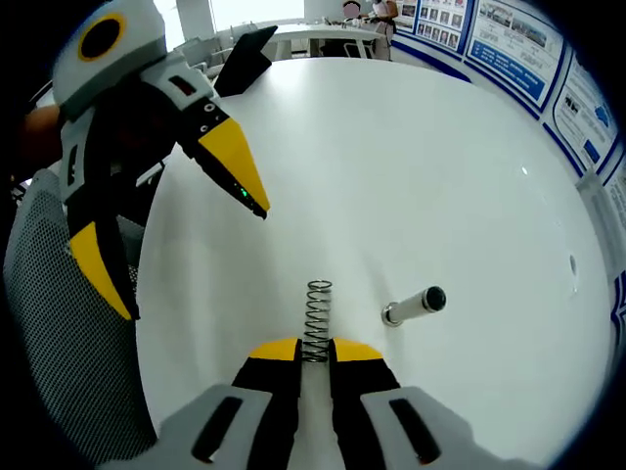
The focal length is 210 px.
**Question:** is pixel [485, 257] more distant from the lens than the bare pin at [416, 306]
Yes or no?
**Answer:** yes

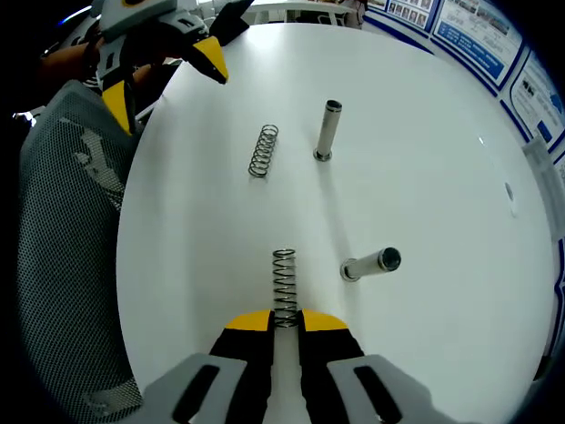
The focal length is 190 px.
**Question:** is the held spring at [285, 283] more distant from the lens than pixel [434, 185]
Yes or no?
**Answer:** no

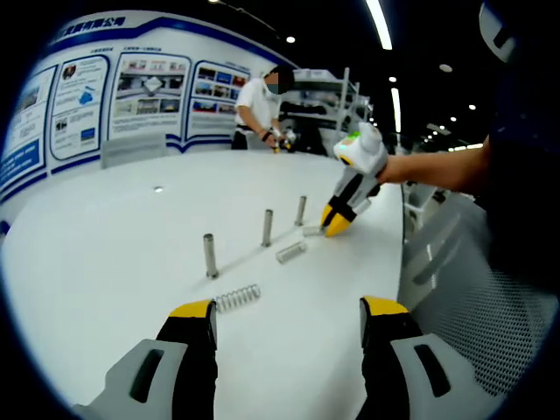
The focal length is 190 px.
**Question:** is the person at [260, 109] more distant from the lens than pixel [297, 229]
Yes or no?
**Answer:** yes

